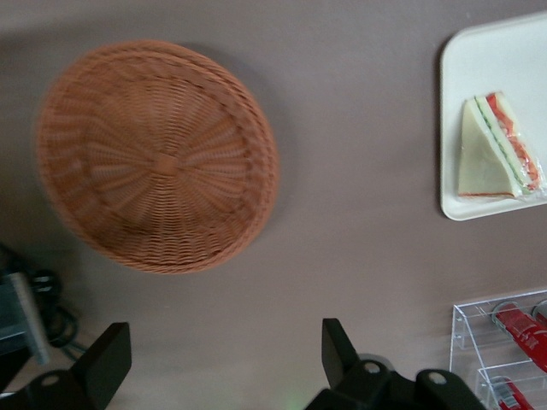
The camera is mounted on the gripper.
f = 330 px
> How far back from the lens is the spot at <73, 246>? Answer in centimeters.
50.1 cm.
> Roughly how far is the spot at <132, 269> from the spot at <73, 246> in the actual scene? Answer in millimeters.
92 mm.
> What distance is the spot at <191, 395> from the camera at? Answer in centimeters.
63.6 cm.
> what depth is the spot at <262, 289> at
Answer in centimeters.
55.1 cm.
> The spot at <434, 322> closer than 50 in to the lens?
Yes.
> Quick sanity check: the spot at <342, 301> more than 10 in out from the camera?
Yes.
